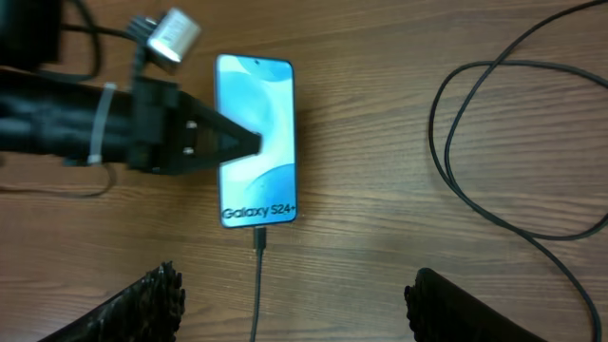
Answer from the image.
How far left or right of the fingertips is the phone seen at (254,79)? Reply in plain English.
1.8in to the left, roughly.
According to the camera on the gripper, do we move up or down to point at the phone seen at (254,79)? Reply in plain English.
Should be up.
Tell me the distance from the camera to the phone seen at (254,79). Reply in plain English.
Depth: 11.1in.
